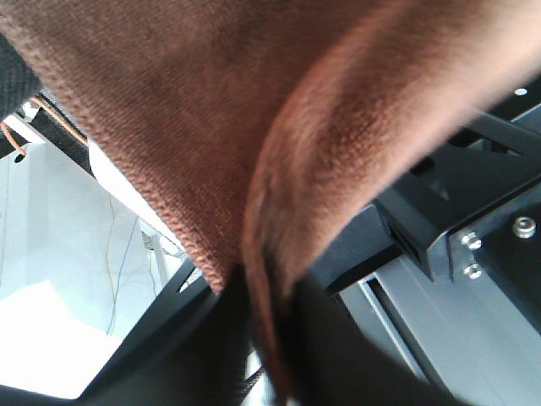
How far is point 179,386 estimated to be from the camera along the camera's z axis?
6.3 centimetres

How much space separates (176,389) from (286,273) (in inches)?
1.82

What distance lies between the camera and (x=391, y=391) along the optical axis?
0.202ft

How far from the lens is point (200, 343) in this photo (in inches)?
3.03

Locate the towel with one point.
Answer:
[254, 127]

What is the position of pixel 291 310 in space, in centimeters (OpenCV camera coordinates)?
(0.5, 3.0, 9.9)

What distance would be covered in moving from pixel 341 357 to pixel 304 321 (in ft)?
0.055

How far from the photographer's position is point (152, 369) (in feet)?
0.225

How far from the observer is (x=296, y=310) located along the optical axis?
9.8cm

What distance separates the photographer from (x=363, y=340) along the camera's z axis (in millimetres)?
79

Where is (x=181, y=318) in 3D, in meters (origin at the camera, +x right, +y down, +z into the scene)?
(-0.052, 0.079, 0.247)

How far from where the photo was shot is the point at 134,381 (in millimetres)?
65

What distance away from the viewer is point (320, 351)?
76mm
